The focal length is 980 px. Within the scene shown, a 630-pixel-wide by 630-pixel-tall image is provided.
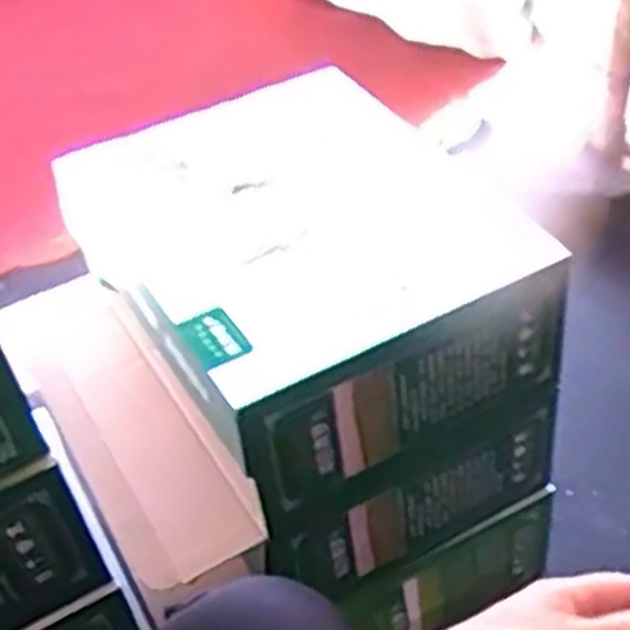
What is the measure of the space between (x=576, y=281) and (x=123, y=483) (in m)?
0.602

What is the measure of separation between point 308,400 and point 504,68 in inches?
56.87

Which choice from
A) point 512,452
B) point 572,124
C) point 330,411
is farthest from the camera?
point 572,124

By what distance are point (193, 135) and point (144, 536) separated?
0.417 metres

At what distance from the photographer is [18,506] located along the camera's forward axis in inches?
23.95

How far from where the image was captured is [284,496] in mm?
696

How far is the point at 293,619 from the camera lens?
20.19 inches

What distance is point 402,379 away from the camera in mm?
698

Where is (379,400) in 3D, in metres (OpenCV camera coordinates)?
(0.046, 0.061, 0.696)

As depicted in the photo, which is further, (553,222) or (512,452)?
(553,222)

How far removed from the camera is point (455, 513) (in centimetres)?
83.6

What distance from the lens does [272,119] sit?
937mm

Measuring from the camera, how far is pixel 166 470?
3.226 feet

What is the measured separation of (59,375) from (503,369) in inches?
15.83

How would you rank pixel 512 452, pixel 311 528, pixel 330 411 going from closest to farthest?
pixel 330 411
pixel 311 528
pixel 512 452

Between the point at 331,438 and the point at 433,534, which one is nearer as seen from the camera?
the point at 331,438

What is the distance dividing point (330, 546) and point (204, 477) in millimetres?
255

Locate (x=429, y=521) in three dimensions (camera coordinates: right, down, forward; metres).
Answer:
(0.098, 0.176, 0.824)

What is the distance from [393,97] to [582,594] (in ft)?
4.931

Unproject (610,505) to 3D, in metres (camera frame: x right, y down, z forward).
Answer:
(0.319, 0.206, 1.030)

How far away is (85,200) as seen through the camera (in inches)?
36.99

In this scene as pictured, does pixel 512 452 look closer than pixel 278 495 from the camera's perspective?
No

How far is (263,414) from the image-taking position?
64.6 cm
